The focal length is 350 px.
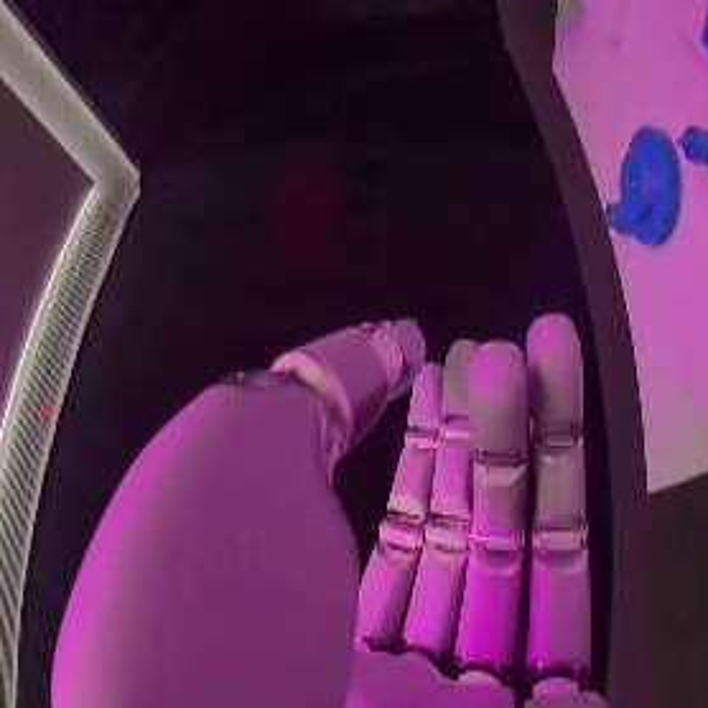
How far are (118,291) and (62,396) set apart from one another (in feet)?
1.38

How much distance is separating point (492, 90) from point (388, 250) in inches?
18.91

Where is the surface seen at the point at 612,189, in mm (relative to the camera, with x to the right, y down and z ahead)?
(218, -123, 243)

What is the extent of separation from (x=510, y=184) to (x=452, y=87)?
0.32 meters

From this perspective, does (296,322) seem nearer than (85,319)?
Yes

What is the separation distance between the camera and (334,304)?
2.442 feet

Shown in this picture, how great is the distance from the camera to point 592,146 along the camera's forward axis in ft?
0.89

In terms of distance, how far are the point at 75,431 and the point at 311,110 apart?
120.9cm

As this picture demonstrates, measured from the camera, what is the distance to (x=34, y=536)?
95.4 cm

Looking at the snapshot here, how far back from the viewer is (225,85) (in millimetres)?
1060

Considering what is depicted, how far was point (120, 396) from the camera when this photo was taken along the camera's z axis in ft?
3.10

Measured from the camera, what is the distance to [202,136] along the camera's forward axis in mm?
1216

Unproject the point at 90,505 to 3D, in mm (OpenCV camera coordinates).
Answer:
(-866, 358, 870)

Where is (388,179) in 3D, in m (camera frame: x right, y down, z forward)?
(0.084, -0.339, 0.811)

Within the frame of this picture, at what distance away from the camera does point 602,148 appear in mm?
250

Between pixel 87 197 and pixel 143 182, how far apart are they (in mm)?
252

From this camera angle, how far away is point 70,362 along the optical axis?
1.11m

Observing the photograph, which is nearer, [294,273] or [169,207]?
[294,273]

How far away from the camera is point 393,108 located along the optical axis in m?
0.89

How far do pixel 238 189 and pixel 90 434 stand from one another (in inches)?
32.41
